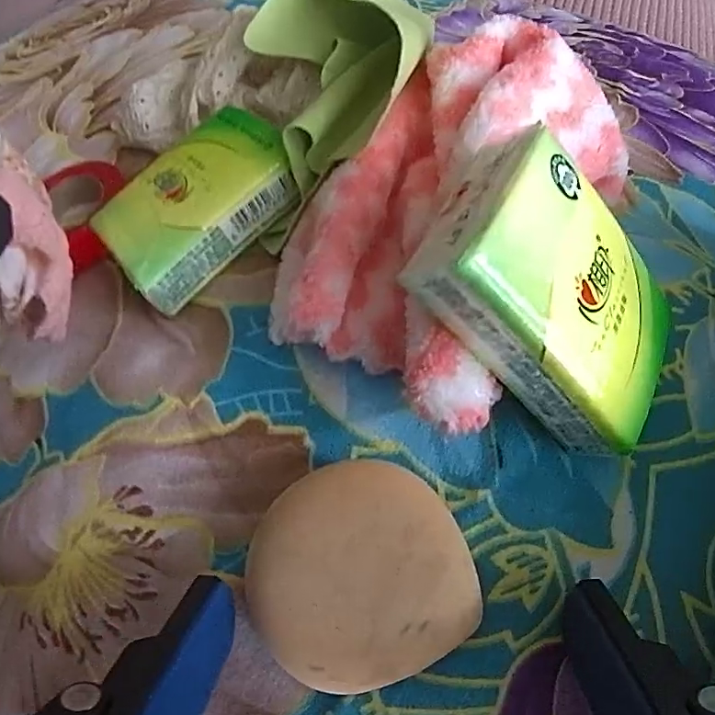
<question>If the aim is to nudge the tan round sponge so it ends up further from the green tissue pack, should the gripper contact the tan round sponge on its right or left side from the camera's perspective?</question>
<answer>left</answer>
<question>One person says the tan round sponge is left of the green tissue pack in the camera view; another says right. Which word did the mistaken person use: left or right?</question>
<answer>left</answer>
